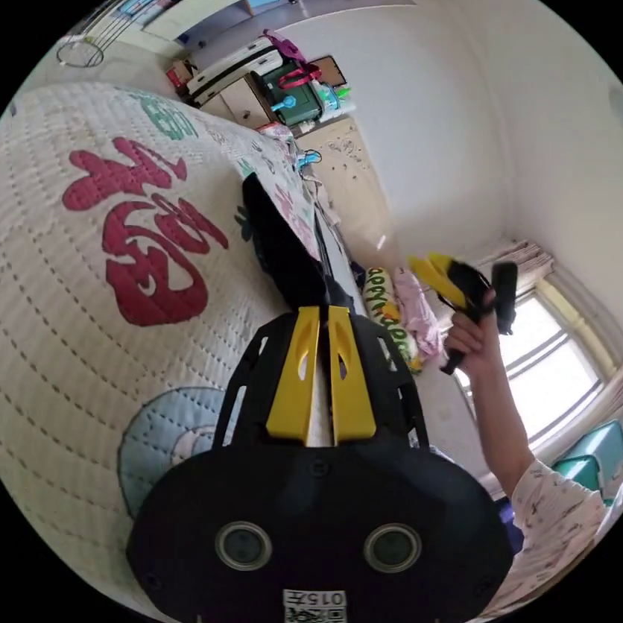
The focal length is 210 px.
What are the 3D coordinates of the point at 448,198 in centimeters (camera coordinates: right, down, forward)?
(229.3, -189.8, 274.4)

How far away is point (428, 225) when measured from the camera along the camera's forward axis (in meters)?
3.093

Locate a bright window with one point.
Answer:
(553,355)

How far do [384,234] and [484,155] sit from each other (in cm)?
246.5

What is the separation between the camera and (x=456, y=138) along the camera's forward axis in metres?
2.087

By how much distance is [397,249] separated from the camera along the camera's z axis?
11.122 ft

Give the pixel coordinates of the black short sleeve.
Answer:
(282, 248)

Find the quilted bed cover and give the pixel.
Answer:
(75, 267)

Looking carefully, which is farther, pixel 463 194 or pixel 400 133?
pixel 463 194

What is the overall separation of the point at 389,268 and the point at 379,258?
1.046ft

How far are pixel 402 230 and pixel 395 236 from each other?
156 millimetres

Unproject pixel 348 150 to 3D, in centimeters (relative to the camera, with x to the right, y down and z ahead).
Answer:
(47.5, -218.6, 230.3)

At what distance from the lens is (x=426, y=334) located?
222.9 cm

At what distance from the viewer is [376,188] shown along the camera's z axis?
269.1cm

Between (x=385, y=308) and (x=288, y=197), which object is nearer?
(x=288, y=197)

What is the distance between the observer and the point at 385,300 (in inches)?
102.92

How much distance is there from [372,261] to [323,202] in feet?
5.045

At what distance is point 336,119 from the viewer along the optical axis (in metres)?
2.038

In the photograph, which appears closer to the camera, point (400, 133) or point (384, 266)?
point (400, 133)

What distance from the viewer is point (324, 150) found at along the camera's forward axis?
89.37 inches
